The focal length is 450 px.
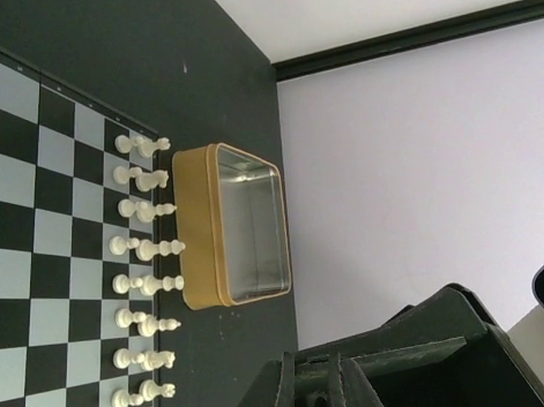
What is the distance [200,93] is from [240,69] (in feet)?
0.513

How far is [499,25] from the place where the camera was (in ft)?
2.558

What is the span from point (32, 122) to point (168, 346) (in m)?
0.245

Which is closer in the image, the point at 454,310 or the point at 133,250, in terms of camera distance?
the point at 454,310

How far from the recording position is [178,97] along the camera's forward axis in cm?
55.3

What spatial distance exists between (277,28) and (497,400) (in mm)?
781

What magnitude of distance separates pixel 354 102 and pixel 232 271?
447 millimetres

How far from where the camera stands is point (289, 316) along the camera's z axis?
0.763 meters

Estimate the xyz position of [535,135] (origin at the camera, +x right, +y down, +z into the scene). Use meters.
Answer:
(0.445, -0.116, 0.735)

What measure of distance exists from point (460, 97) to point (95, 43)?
616 millimetres

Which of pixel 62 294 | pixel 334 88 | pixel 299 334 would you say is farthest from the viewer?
pixel 334 88

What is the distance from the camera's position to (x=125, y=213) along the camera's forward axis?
40.7 centimetres

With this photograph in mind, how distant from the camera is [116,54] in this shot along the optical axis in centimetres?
46.2

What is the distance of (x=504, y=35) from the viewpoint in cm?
78.2

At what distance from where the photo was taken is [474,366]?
141 mm

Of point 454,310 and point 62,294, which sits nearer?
point 454,310

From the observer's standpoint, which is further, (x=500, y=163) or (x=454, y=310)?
(x=500, y=163)

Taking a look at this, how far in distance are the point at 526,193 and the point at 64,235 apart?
2.271 ft

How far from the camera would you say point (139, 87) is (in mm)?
488

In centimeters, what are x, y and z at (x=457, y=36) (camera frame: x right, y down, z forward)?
(33.7, -30.3, 80.7)

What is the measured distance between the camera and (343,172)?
85.8cm

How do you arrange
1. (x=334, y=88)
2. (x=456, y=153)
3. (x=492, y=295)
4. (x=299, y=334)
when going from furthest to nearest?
(x=334, y=88) → (x=299, y=334) → (x=456, y=153) → (x=492, y=295)

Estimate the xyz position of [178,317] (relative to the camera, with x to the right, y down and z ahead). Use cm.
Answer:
(-9.9, 12.2, 48.5)
